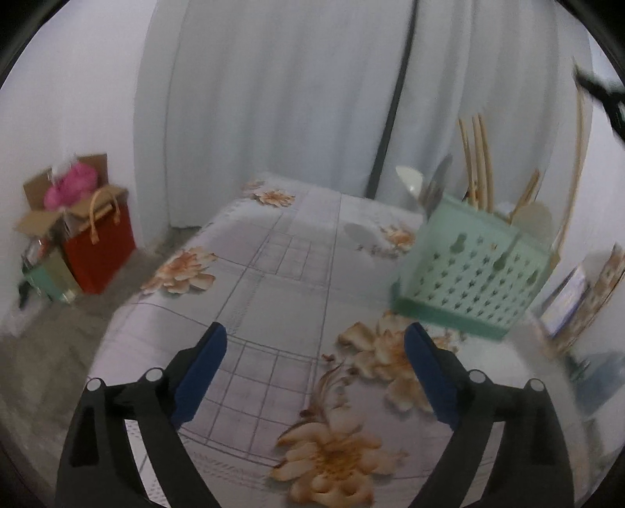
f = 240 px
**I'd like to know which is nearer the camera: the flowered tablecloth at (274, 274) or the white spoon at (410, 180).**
The white spoon.

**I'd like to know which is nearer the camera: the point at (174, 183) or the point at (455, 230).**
The point at (455, 230).

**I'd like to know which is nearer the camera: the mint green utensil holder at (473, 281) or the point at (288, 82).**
The mint green utensil holder at (473, 281).

